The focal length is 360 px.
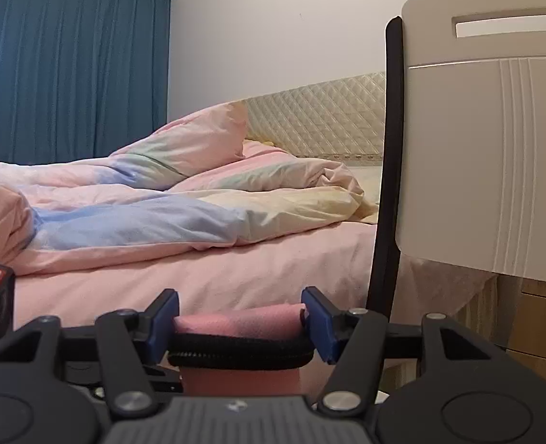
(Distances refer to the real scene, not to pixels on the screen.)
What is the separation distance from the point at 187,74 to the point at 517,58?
2.760m

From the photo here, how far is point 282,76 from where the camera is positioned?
6.019 ft

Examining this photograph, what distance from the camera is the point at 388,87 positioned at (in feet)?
1.341

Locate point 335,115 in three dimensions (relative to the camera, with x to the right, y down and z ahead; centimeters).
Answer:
(26.8, -44.6, 144.4)

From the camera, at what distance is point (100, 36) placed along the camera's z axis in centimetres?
250.4

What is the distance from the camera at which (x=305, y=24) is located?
5.499 ft

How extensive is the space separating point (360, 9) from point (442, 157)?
1.383 meters

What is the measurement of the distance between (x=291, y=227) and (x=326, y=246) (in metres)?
0.063

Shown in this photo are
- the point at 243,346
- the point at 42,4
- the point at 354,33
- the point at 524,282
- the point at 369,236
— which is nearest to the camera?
the point at 243,346

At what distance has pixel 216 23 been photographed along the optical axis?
233.1 cm

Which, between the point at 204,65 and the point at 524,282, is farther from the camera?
the point at 204,65

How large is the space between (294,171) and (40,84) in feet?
8.405

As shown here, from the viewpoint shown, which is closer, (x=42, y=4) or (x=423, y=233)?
(x=423, y=233)

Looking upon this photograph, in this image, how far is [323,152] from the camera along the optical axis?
1.483 metres

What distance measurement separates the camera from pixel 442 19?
0.352 m

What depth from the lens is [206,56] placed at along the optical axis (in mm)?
2441

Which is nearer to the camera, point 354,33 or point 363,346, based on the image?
point 363,346

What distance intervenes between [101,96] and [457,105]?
2908 mm

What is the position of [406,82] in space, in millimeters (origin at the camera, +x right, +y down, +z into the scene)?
(168, -169, 397)

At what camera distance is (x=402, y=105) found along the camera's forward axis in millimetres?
401

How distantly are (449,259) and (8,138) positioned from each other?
2.890 meters

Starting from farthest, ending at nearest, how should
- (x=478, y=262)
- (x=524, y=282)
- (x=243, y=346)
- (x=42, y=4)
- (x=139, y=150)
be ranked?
(x=42, y=4) → (x=139, y=150) → (x=524, y=282) → (x=478, y=262) → (x=243, y=346)

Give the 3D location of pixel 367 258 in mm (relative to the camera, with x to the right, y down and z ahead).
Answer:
(136, 52, 501)
